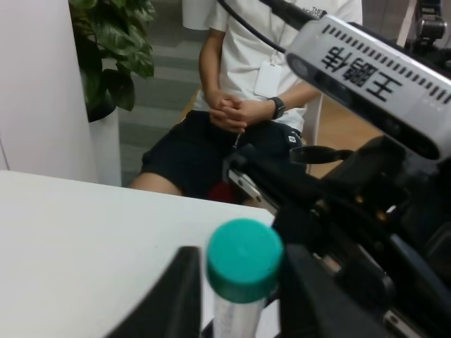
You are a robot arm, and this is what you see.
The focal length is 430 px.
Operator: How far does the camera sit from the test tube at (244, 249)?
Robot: The camera is 114 mm from the test tube at (244, 249).
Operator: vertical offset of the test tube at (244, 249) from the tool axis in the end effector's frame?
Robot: 13 mm up in the tool frame.
